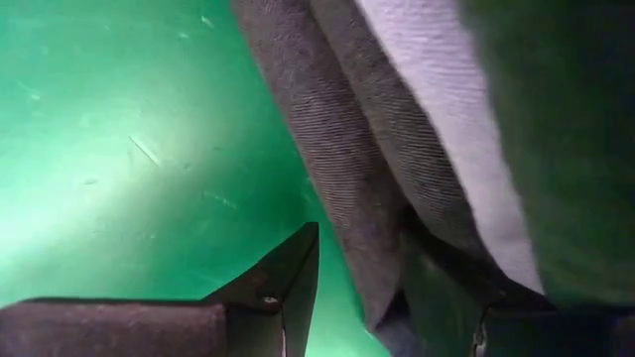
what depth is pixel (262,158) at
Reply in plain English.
11.6 cm.
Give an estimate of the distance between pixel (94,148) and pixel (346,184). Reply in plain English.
I'd say 8.0 cm.
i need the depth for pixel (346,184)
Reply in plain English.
It's roughly 11.2 cm from the lens.
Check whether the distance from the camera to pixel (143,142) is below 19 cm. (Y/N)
Y
